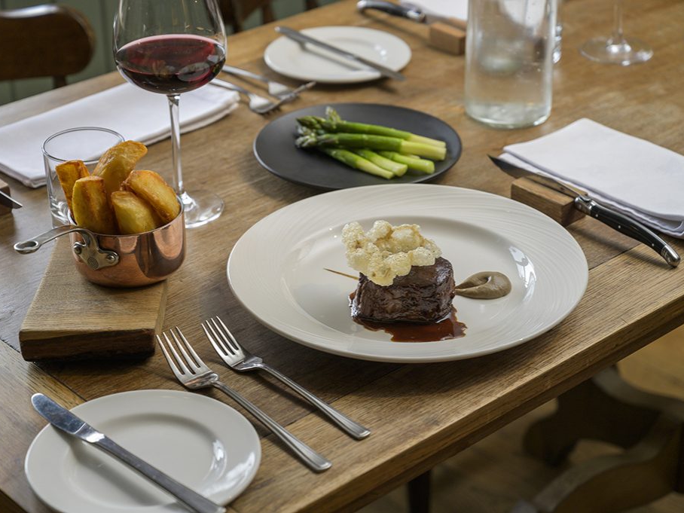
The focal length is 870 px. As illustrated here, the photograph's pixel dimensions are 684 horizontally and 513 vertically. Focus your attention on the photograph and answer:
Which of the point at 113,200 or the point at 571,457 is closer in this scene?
the point at 113,200

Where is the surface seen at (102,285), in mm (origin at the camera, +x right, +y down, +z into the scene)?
(-262, 32, 959)

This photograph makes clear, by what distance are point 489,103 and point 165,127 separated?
0.52 m

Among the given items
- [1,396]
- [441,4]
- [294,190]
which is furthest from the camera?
[441,4]

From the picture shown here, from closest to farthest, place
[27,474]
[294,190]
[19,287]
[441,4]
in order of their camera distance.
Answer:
[27,474] → [19,287] → [294,190] → [441,4]

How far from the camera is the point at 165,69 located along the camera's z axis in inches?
41.6

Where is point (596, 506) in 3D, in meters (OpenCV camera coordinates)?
(0.45, 0.44, 1.55)

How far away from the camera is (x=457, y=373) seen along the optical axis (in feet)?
2.86

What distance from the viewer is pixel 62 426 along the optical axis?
2.51 feet

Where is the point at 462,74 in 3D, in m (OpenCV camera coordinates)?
(0.22, -0.34, 1.62)

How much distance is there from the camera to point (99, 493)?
2.33 ft

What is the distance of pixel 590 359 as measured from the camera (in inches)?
36.1

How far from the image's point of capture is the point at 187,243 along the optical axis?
3.67 feet

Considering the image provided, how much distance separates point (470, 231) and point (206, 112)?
555 mm

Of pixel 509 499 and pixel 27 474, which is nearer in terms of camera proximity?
pixel 27 474

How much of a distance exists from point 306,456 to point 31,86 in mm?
2508

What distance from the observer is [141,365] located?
2.94ft

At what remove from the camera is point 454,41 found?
1.69 metres

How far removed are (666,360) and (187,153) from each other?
1606mm

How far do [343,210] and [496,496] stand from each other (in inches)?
43.2

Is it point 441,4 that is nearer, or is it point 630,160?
point 630,160

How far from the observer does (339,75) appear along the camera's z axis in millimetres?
1568

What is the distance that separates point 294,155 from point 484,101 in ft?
1.12
